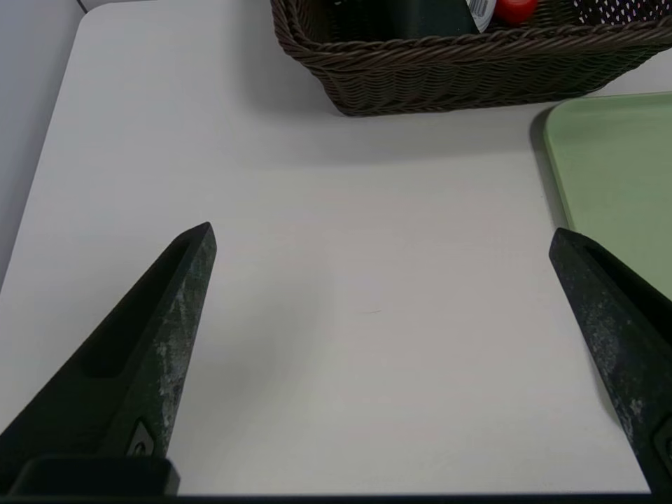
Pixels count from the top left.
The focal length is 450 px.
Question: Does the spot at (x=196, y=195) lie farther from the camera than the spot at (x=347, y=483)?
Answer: Yes

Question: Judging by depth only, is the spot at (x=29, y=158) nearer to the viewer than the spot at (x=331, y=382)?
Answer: No

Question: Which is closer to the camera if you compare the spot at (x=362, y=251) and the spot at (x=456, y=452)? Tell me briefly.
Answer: The spot at (x=456, y=452), by the look of it.

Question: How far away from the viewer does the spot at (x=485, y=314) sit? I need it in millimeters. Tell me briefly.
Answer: Approximately 308 millimetres.

